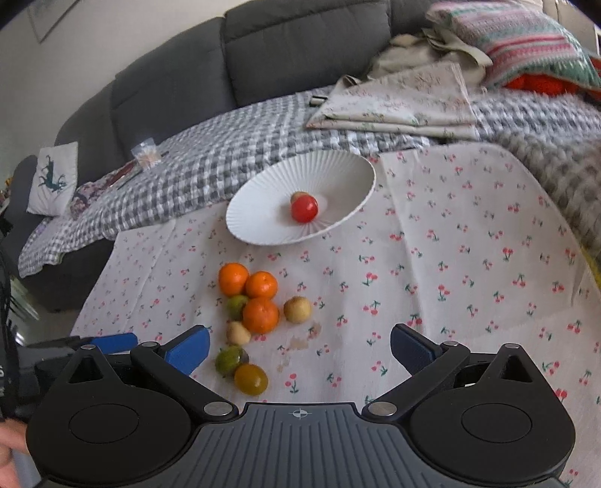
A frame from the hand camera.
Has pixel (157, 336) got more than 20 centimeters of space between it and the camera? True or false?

true

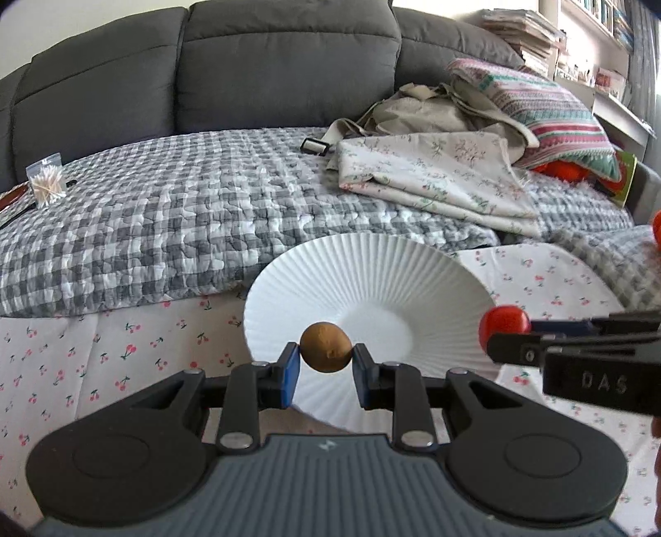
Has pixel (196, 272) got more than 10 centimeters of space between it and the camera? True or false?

true

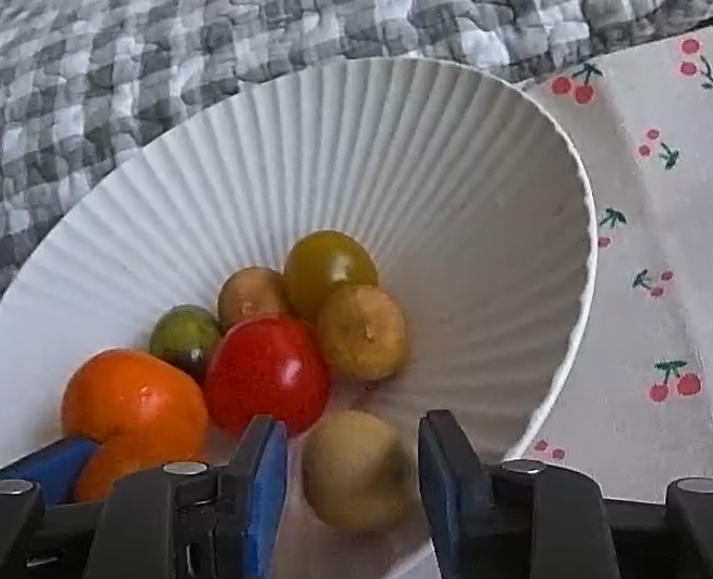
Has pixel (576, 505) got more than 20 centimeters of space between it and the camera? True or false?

false

